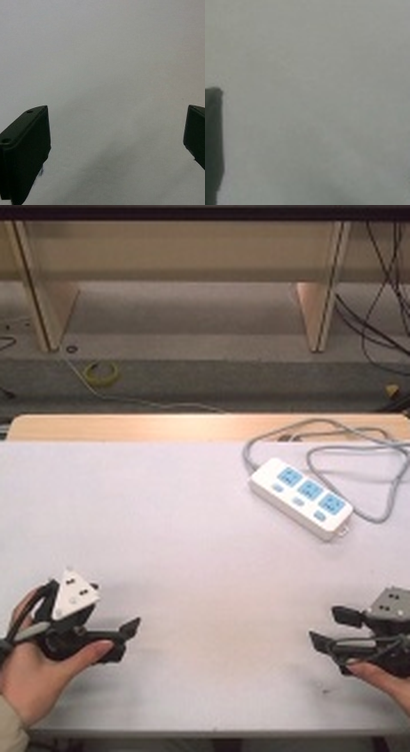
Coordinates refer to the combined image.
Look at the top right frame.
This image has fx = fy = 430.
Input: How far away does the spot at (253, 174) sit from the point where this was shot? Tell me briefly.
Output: 150mm.
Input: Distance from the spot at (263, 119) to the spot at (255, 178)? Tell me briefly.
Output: Somewhere around 24mm.
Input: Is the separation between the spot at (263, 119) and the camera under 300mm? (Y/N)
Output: Y
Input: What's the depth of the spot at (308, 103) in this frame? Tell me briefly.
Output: Around 166mm.
